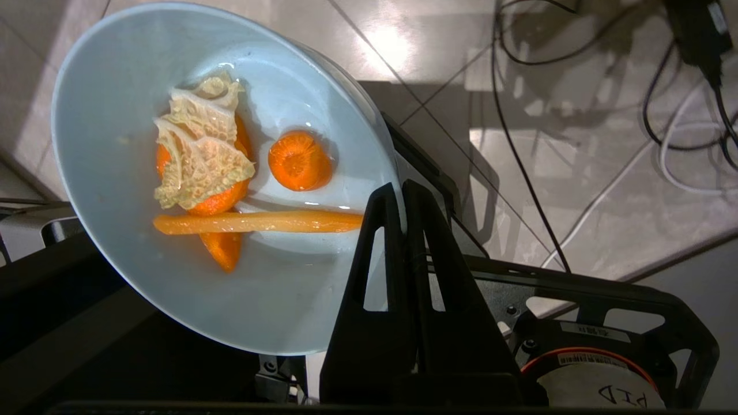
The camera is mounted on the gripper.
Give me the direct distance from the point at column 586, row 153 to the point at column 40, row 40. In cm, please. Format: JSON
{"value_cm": 121.8}

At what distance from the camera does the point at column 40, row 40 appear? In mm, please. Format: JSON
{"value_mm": 865}

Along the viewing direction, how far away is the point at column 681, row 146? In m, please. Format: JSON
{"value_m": 0.639}

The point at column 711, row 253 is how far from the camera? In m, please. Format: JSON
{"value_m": 0.701}

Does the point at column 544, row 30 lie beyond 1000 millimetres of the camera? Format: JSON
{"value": false}

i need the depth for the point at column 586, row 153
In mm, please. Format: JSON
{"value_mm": 679}

